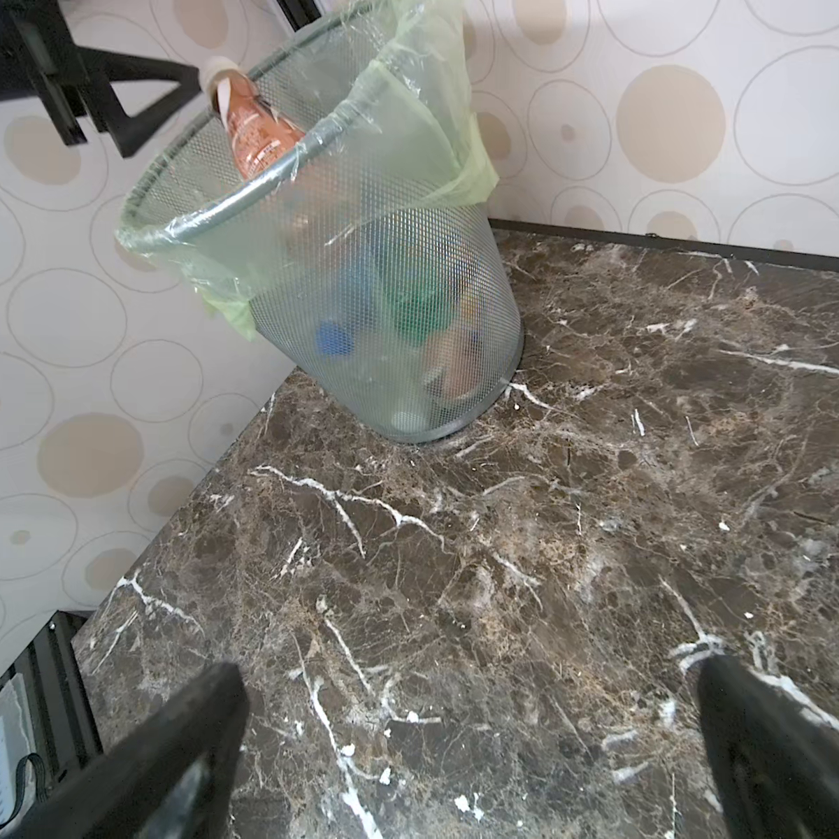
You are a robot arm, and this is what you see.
How far does the bin located at 344,257 lie from the point of view of this shot?
approximately 31.2 centimeters

Does reaching the brown bottle located at 260,132 mean moving the hand left or right?
left

gripper cam: up or down to line up with the bin located at 344,257?
up

Which direction, left or right, aligns the end effector with the bin located at 344,257?
left

What's the vertical misalignment between the gripper heading and the brown bottle located at 260,132, seen in the wrist cam?
up 10.4 centimeters

What's the camera's distance to the brown bottle located at 260,132?
approximately 32.4 centimeters

